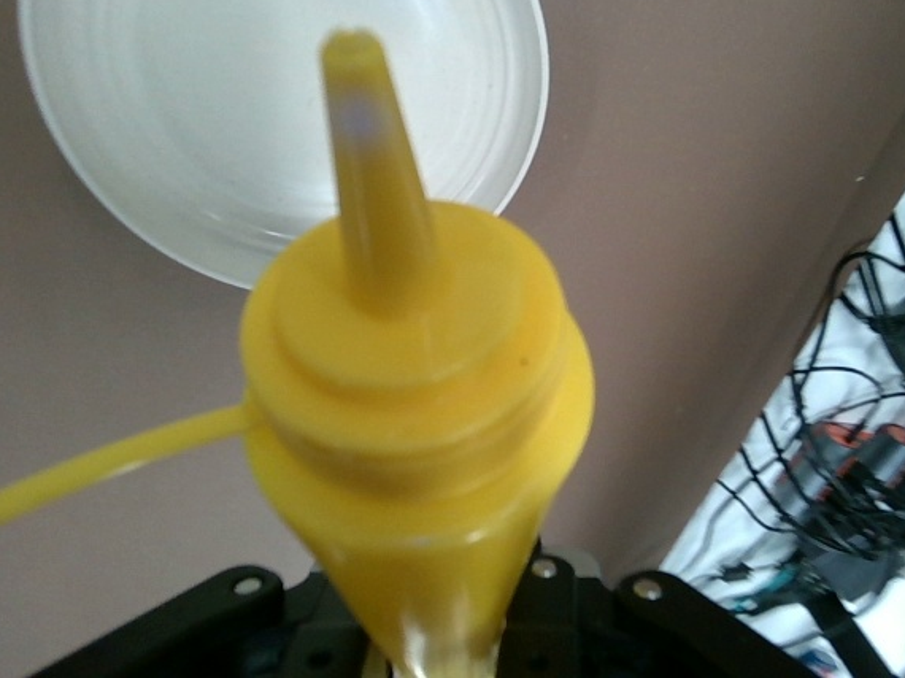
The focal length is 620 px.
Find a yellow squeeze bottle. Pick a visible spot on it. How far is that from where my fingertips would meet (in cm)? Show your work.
Where the fingertips would meet: at (470, 523), depth ≈ 16.4 cm
Yellow squeeze bottle: at (419, 396), depth ≈ 6.6 cm
Forward = object depth - fingertip depth = 6.6 - 16.4 = -9.8 cm
Right of the fingertips ≈ 0.1 cm
Down from the fingertips ≈ -4.9 cm
Total distance = √(forward² + right² + down²) = √((-9.8)² + 0.1² + (-4.9)²) = 11.0 cm
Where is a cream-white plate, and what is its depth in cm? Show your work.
Location: (173, 30)
Edge pixels: (38, 101), (545, 101)
Size in the image = 545 - 38 = 507 px
True size ≈ 20.3 cm
Depth = focal length × true size / size in the image = 620 × 20.3 / 507 = 24.8 cm
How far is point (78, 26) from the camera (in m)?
0.23
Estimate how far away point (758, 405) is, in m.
0.51
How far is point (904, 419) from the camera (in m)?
0.56
